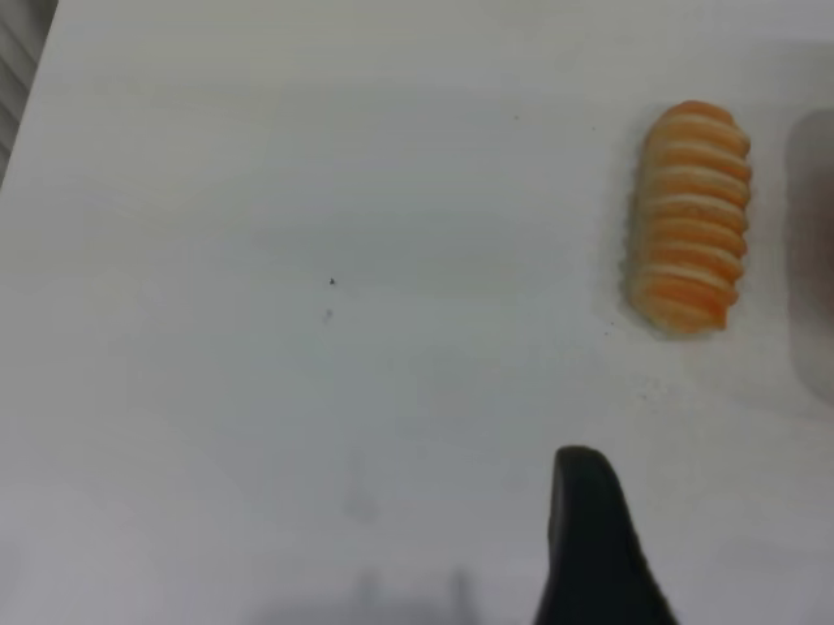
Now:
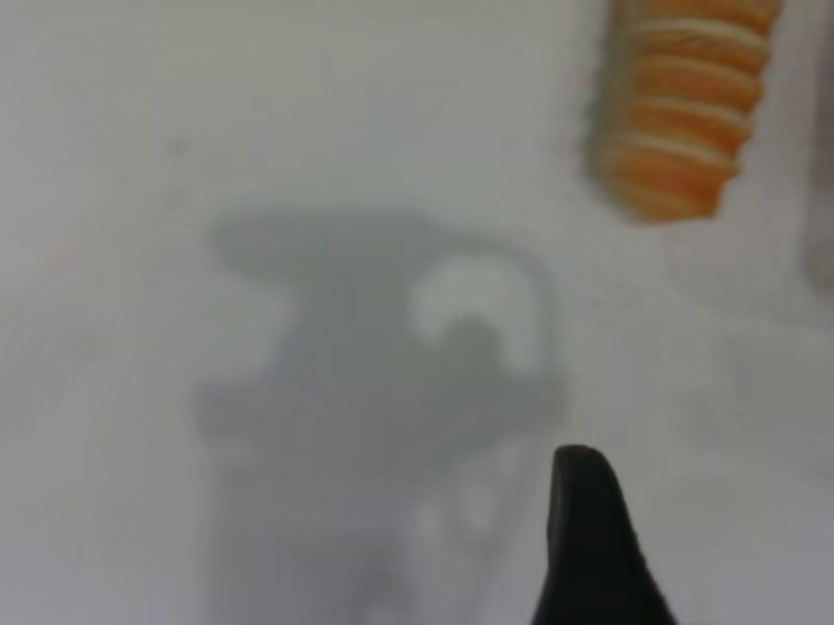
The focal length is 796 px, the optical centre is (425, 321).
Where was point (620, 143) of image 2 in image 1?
[646, 274]
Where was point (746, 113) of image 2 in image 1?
[737, 256]
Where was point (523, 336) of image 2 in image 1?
[582, 422]
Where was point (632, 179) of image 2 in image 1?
[657, 296]
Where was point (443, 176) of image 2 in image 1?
[516, 305]
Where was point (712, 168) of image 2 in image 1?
[717, 289]
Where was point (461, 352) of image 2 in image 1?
[533, 432]
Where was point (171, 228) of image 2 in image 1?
[316, 336]
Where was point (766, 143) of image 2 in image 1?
[757, 289]
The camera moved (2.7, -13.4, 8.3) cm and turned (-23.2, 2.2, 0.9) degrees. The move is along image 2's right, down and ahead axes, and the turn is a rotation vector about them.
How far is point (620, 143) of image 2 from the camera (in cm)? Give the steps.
In image 1: (646, 274)
Lens distortion: small
With the camera's turn undone = (646, 274) rotated by (23.2, -2.2, -0.9) degrees = (633, -79)
Shift in y = -79 - 143 = -222 px
Pixels from centre = -79 - 321 = -400 px
Depth = (focal length · move down - pixels from centre · move ahead) / shift = (796 · (-13.4) - (-400) · 8.3) / (-222) = (-10666.4 - (-3320)) / (-222) = -7346.4 / (-222) = 33.1 cm
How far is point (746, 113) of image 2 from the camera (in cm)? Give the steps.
In image 1: (737, 256)
Lens distortion: small
With the camera's turn undone = (737, 256) rotated by (23.2, -2.2, -0.9) degrees = (735, -102)
Shift in y = -102 - 113 = -215 px
Pixels from centre = -102 - 321 = -423 px
Depth = (focal length · move down - pixels from centre · move ahead) / shift = (796 · (-13.4) - (-423) · 8.3) / (-215) = (-10666.4 - (-3510.9)) / (-215) = -7155.5 / (-215) = 33.3 cm
